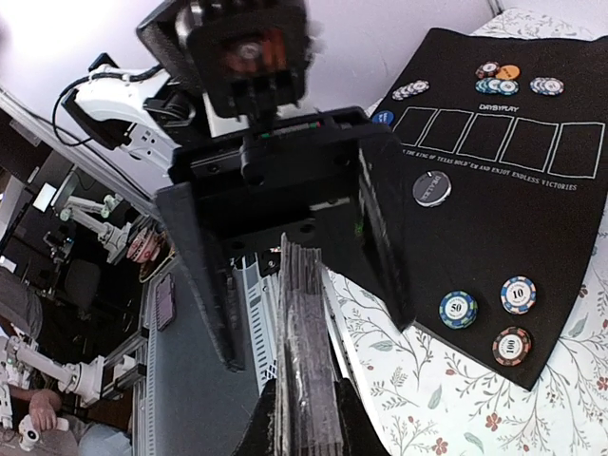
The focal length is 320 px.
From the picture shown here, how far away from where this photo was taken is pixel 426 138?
1.708 ft

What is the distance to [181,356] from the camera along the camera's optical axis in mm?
631

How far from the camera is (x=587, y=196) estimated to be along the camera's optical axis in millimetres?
284

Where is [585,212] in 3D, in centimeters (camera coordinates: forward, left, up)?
(28.1, -32.9, 1.6)

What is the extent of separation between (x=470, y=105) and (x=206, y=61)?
538mm

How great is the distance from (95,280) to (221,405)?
1.96 meters

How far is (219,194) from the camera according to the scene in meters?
0.16

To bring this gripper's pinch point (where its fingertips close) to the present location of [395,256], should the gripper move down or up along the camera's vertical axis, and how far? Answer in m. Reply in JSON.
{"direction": "up", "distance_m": 0.040}

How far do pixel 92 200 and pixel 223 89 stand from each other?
1.38 meters

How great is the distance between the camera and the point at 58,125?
0.57m

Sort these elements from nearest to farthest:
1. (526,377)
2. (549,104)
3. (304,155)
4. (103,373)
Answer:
1. (304,155)
2. (526,377)
3. (549,104)
4. (103,373)

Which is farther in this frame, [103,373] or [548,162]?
[103,373]

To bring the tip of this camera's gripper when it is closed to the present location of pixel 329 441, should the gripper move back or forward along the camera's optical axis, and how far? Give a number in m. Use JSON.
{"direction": "back", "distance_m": 0.034}

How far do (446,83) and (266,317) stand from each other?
55.9 centimetres

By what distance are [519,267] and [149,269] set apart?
3.117ft

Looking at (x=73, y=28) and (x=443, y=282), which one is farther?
(x=73, y=28)

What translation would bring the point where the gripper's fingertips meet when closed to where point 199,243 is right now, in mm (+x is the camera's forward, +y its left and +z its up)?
(29, 43, 45)

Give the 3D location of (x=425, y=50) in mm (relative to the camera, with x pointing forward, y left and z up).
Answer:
(625, -271, 397)

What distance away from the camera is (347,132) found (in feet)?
0.47

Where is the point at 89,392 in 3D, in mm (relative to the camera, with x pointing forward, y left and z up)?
(755, 667, -515)

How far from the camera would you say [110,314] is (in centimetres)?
247.1

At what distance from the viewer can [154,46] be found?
0.16 metres

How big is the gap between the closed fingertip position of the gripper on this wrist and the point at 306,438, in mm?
35

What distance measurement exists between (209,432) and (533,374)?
0.50 meters

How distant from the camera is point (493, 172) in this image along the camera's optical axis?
403 millimetres

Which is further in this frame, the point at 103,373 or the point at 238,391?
the point at 103,373

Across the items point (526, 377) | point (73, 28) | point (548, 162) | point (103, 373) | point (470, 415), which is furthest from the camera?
point (103, 373)
